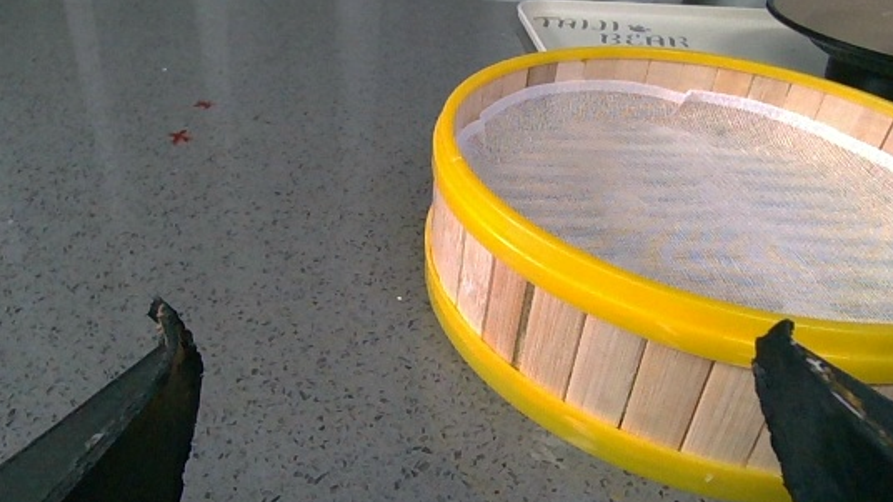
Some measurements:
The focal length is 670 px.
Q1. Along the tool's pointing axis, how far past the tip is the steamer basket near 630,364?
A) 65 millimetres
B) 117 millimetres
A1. A) 65 millimetres

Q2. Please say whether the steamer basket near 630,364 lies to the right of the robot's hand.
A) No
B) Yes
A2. B) Yes

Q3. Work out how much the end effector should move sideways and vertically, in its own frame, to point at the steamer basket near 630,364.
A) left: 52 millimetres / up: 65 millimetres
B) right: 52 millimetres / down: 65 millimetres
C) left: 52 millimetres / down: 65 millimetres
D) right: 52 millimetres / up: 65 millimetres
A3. B) right: 52 millimetres / down: 65 millimetres

